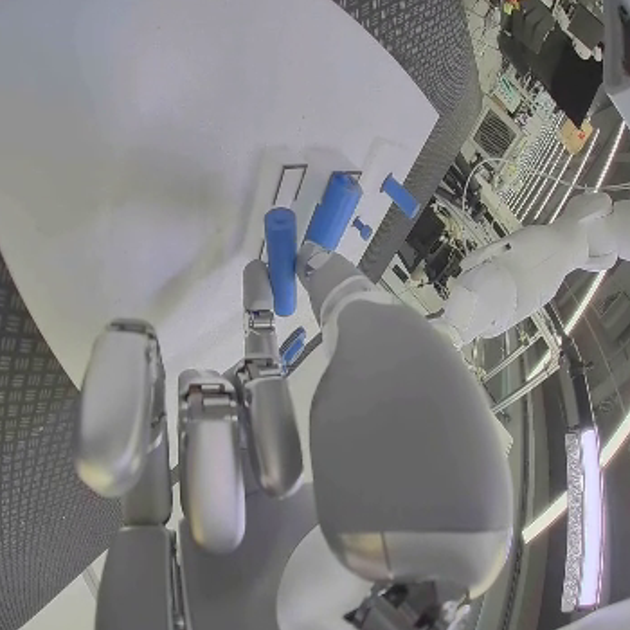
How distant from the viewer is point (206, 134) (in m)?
0.078

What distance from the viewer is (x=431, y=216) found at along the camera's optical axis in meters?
1.615

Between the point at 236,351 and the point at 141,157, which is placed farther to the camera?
the point at 236,351

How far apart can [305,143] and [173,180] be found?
2.92 inches

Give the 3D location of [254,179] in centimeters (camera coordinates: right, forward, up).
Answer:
(-2.9, 11.3, 5.5)

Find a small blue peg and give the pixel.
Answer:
[279, 263]

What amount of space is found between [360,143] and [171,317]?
0.160 metres

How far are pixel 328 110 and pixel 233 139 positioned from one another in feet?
0.200

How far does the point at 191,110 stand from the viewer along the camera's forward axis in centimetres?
6.8

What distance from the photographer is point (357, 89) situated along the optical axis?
124 millimetres

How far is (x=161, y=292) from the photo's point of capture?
105mm

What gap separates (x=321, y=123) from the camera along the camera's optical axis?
122mm

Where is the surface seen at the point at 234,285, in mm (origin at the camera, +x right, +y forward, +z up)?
(-53, 155, 16)

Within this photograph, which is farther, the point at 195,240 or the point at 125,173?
the point at 195,240

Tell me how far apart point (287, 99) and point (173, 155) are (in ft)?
0.181

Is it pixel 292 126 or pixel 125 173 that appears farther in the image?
pixel 292 126

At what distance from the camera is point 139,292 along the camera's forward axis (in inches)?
3.70

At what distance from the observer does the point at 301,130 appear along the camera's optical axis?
11.5cm
